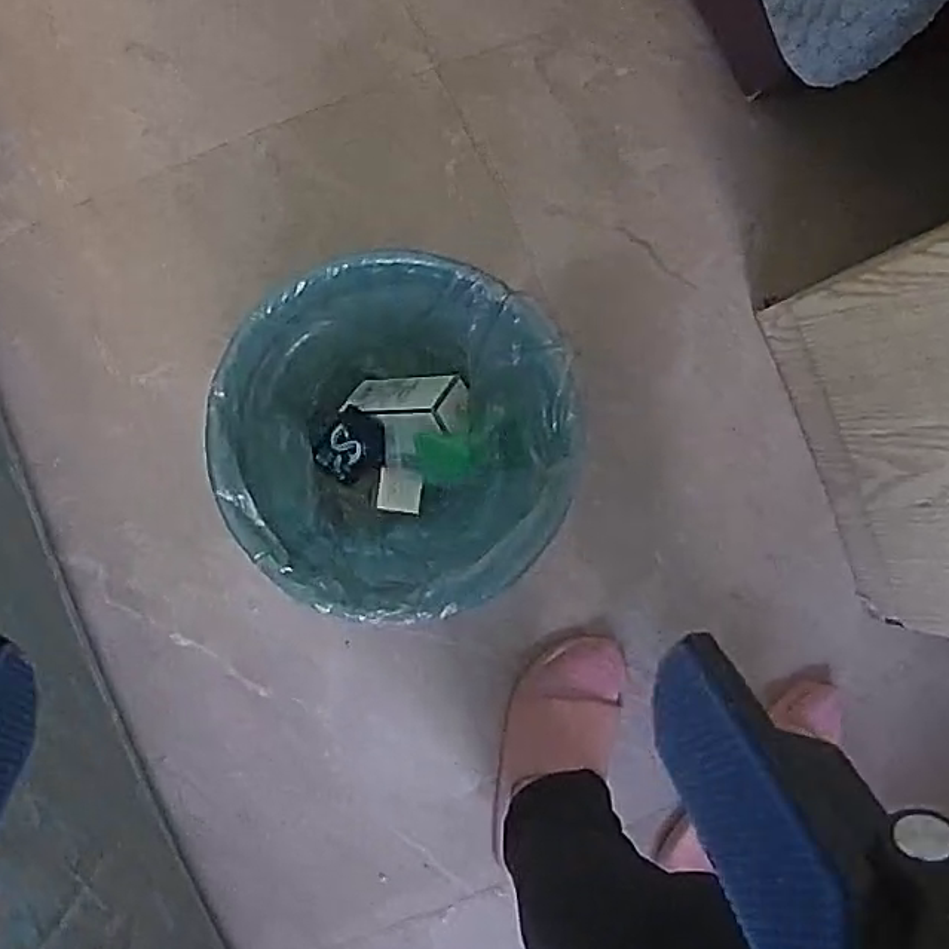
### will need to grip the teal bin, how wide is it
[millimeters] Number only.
238

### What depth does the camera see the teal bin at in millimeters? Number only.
652

